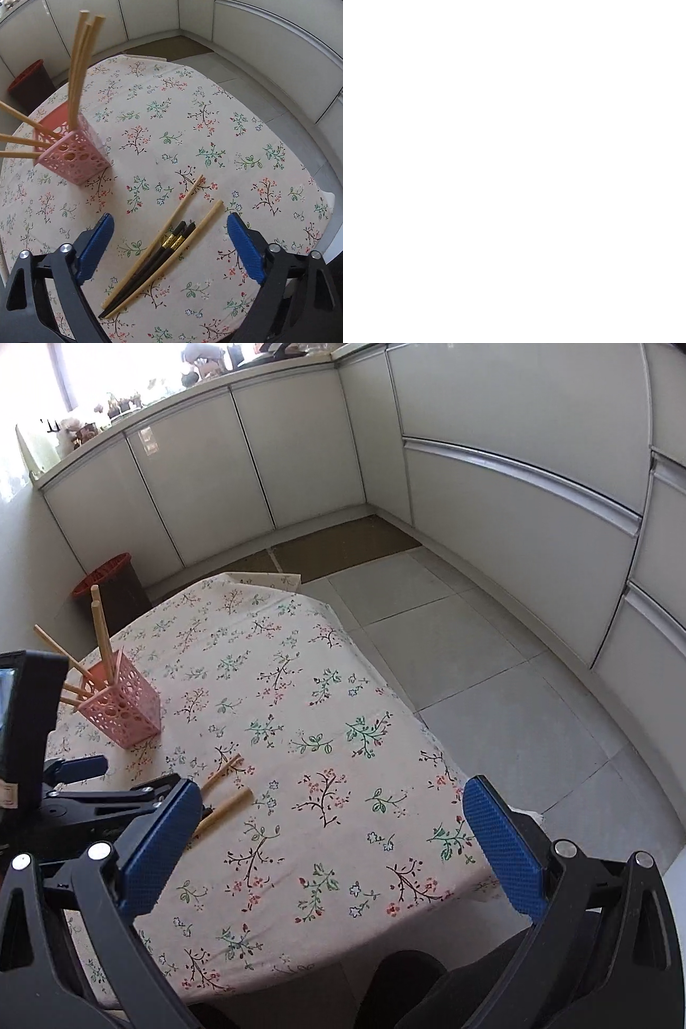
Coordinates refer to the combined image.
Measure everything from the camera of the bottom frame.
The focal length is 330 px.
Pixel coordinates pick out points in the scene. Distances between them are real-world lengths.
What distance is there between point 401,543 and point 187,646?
892mm

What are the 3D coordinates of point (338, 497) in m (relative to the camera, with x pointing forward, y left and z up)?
(1.175, 0.013, 0.777)

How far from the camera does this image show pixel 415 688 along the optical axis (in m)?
0.666

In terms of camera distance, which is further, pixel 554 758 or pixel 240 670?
pixel 554 758

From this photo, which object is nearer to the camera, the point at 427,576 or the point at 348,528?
the point at 427,576

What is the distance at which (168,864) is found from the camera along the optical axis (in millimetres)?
75

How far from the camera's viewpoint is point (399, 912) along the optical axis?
20.2cm

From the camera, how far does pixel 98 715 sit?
306 millimetres

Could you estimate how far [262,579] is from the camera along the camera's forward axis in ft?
2.102

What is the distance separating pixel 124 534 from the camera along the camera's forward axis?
3.069 feet

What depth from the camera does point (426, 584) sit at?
89.5cm

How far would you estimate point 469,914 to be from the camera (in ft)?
1.247

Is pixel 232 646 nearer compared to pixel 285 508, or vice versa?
pixel 232 646

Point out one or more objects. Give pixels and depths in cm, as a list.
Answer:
- pink perforated holder (122, 707): 31.8 cm

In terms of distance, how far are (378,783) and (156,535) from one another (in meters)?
1.236

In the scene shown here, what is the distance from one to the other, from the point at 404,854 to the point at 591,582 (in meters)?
0.529

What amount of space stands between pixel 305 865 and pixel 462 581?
0.873 metres

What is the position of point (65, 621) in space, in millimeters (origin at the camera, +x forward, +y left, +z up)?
(775, 924, 219)
